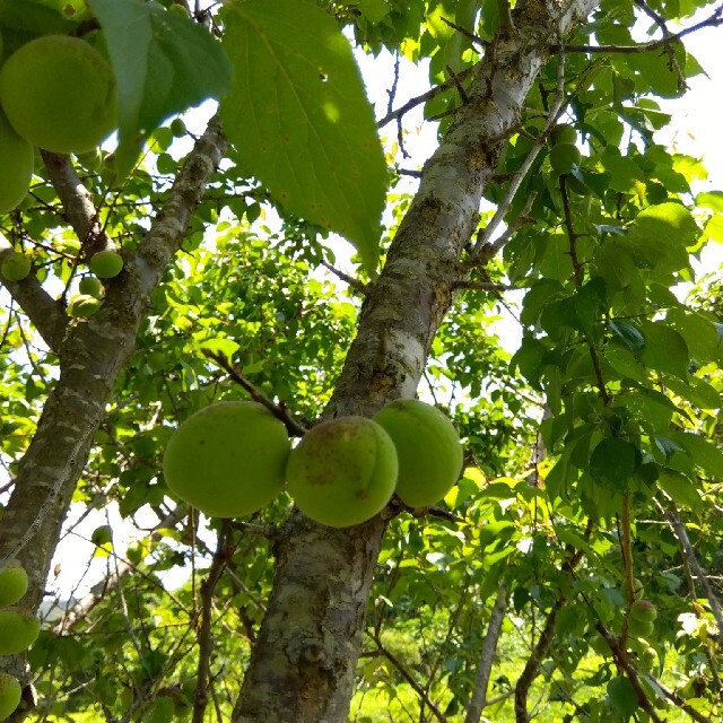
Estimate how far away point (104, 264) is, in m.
0.590
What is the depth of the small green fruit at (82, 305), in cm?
62.7
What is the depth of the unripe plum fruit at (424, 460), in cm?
24.9
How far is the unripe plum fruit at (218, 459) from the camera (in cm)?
23.3
